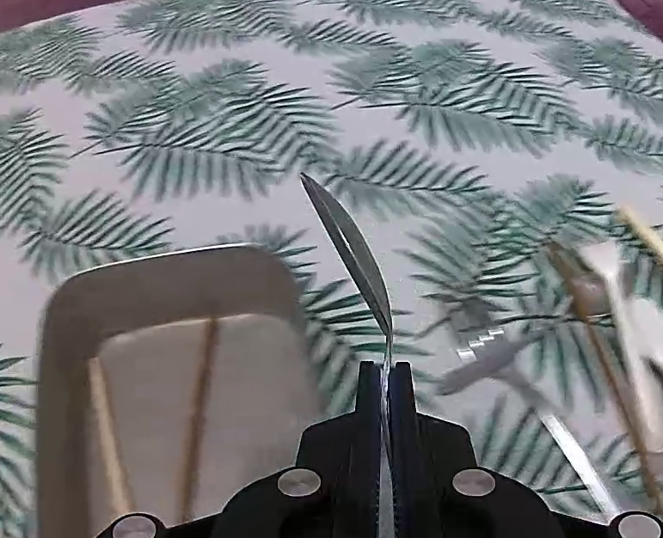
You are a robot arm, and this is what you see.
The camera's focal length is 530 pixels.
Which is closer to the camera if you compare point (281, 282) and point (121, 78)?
point (281, 282)
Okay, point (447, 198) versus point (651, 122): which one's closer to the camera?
point (447, 198)
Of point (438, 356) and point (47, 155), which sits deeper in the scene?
point (47, 155)
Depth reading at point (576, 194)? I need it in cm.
34.2
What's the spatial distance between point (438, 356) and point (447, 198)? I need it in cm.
11.7
